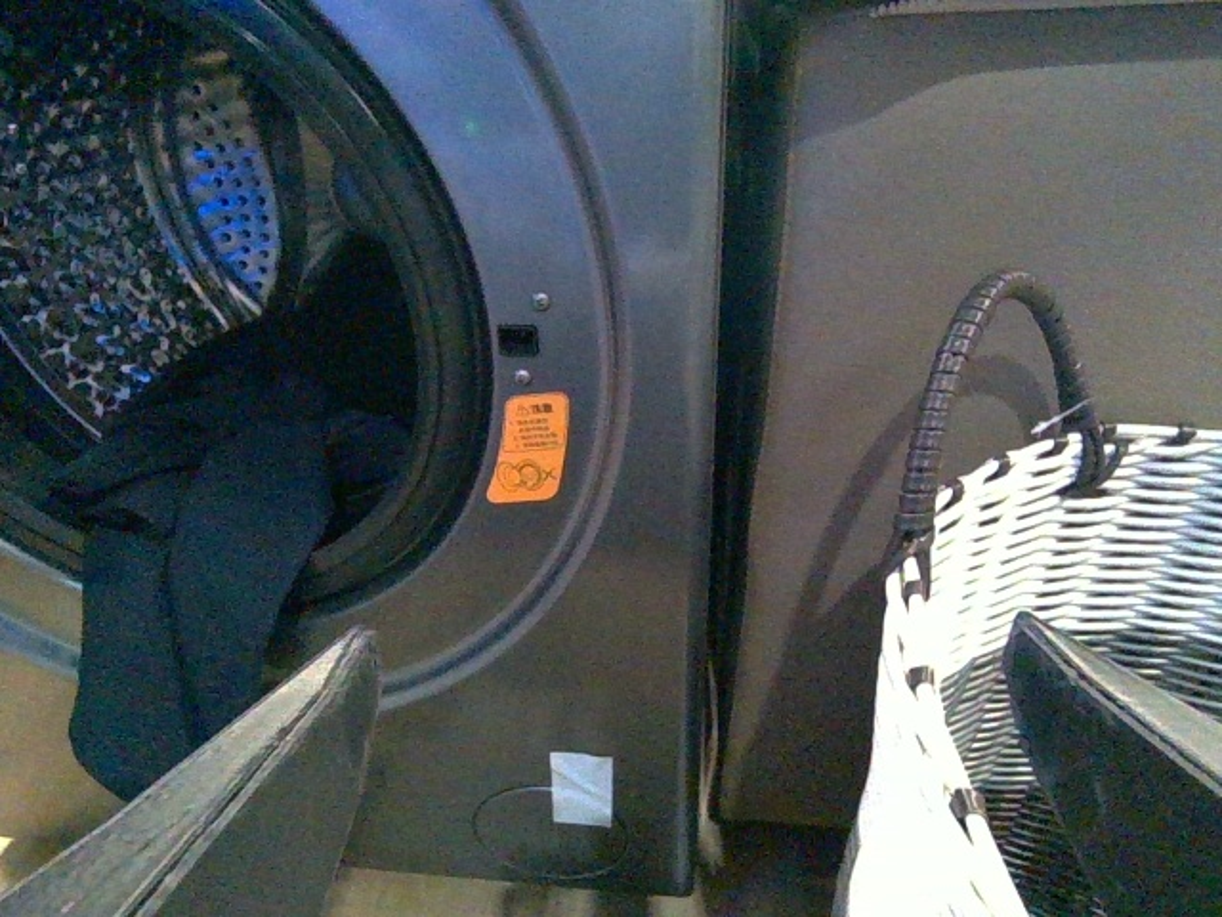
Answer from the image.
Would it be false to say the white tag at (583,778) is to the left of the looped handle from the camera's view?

no

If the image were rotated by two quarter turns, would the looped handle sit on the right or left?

left

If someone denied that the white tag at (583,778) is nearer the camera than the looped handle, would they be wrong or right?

right

